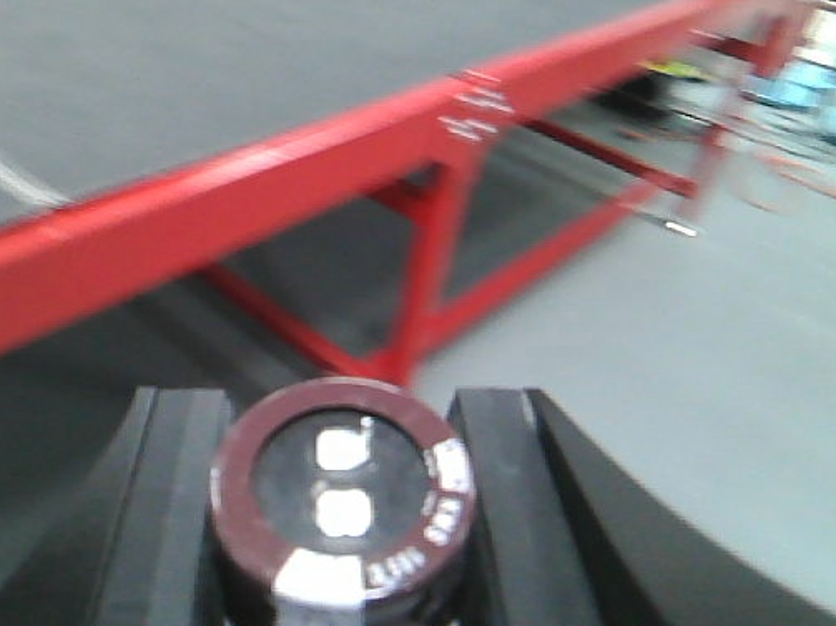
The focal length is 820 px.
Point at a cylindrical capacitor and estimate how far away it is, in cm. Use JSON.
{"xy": [344, 492], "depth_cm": 9.6}
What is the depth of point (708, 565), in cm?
7.8
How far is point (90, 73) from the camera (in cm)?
94.9
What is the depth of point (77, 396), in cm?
150.9
